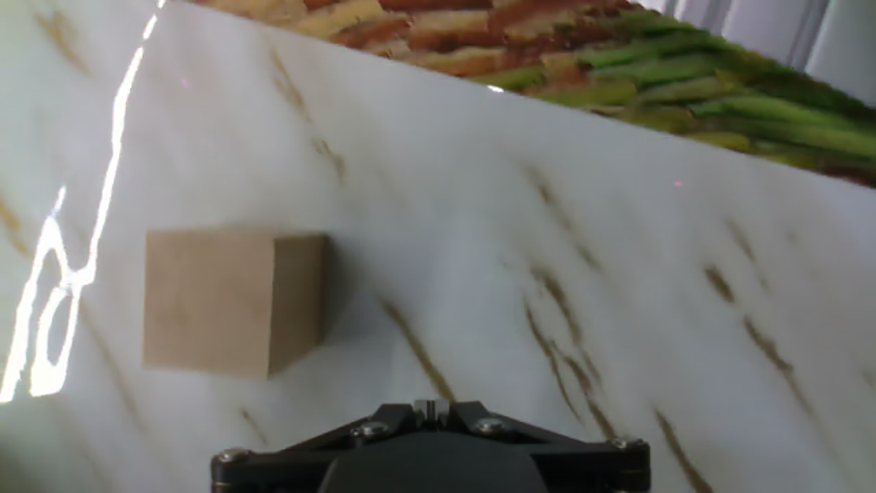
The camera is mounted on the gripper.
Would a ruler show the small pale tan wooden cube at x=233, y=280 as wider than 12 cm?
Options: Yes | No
No
